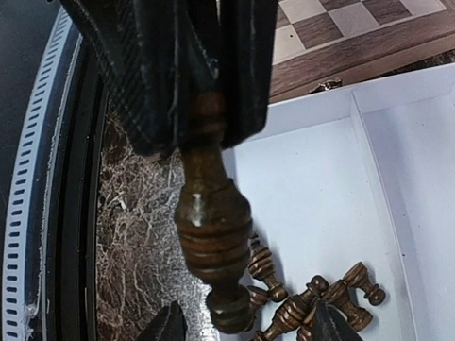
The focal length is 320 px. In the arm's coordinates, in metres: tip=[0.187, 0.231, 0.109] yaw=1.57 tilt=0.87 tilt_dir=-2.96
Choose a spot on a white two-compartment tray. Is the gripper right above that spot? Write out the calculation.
White two-compartment tray: at (416, 175)
Going straight down, the gripper lands at: (248, 321)
Offset right in the picture ≈ 0.091 m
Offset up in the picture ≈ 0.075 m
Picture right, in the arm's axes = (cos(yaw), sin(yaw)) = (cos(1.57), sin(1.57)) = (0.001, 1.000)
Picture up, in the arm's axes = (-sin(yaw), cos(yaw)) = (-1.000, 0.001)
Move = offset right × picture right + offset up × picture up = 0.091 × (0.001, 1.000) + 0.075 × (-1.000, 0.001) = (-0.075, 0.091) m
Target = tip + move = (0.187, 0.231) + (-0.075, 0.091) = (0.112, 0.322) m
Length of the move = √((-0.075)² + 0.091²) = 0.118 m
Lined up (within 0.02 m)? 0.118 ≥ 0.02, so no
